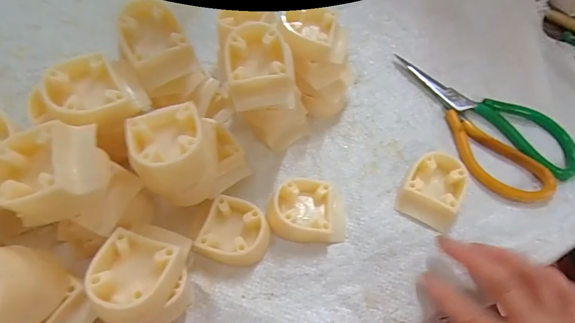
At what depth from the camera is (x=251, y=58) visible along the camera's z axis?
0.888 ft

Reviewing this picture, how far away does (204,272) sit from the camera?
27.3 cm

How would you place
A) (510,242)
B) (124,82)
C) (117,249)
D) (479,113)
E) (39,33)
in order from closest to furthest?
(117,249)
(124,82)
(510,242)
(479,113)
(39,33)

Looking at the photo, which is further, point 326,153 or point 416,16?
point 416,16

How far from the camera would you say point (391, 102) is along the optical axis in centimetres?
36.8

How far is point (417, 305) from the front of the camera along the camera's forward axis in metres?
0.265

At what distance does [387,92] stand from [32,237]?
1.119ft

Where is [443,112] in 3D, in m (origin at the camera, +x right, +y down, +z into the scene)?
(0.155, -0.049, 0.358)

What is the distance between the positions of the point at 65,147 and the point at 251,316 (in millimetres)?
163

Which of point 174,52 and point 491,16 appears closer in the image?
point 174,52

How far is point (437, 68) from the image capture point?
0.399 m

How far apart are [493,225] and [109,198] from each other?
0.973ft

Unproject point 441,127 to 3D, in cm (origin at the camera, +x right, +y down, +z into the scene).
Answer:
(14.9, -3.3, 35.1)

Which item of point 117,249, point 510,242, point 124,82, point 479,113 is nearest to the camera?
point 117,249

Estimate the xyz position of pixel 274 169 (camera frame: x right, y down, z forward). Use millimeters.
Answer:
(-12, 8, 327)

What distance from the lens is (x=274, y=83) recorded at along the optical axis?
0.870 feet

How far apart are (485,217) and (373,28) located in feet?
0.810

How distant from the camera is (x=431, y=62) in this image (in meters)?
0.403

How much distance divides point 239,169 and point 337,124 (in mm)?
108

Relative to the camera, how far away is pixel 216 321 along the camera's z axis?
0.839 feet

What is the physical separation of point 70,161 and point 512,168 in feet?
1.149

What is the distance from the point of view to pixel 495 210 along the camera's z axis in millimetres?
305

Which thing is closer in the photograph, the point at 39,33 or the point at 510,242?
the point at 510,242
